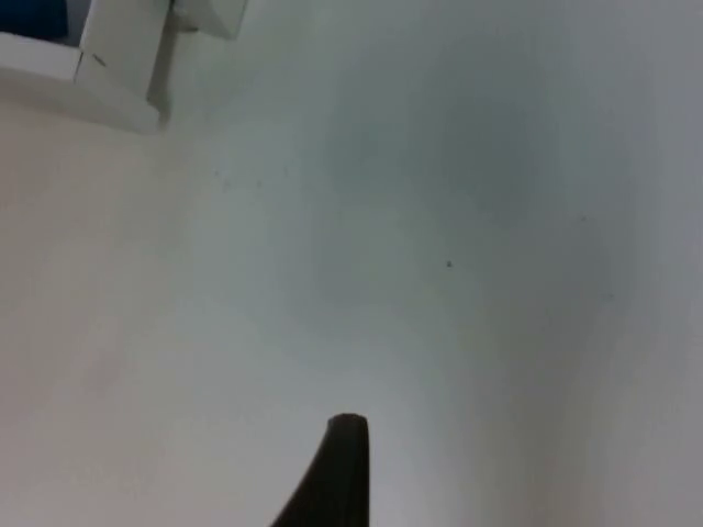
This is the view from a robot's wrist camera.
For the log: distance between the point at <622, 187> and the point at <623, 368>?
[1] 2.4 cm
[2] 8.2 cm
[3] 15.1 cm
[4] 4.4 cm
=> 2
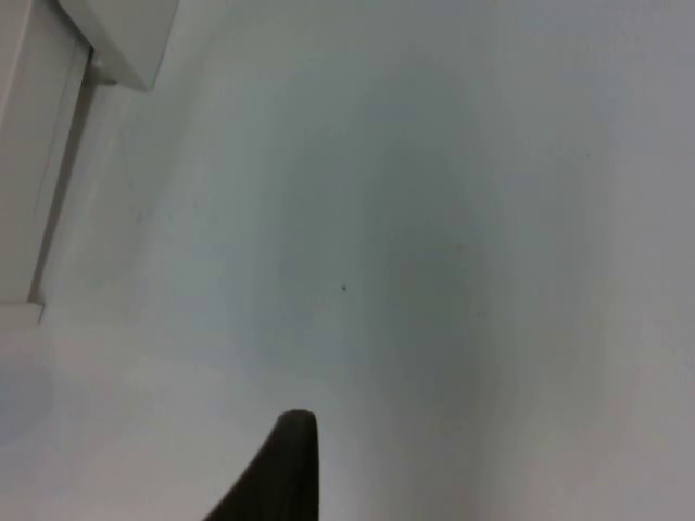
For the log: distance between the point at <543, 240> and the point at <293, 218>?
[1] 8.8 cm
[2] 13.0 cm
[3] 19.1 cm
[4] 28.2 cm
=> 2
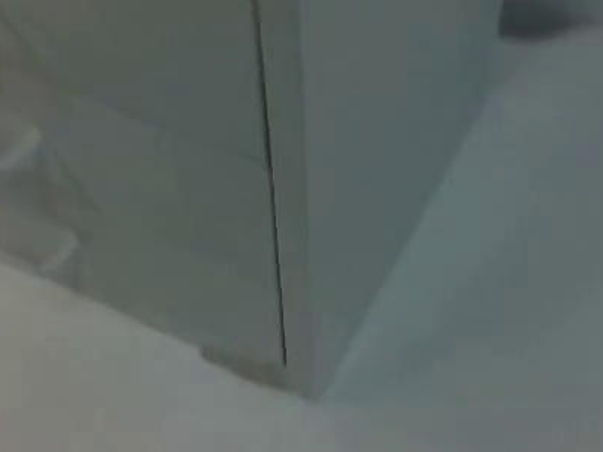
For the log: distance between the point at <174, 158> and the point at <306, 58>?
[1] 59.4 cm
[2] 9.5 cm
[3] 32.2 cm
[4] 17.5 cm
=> 2
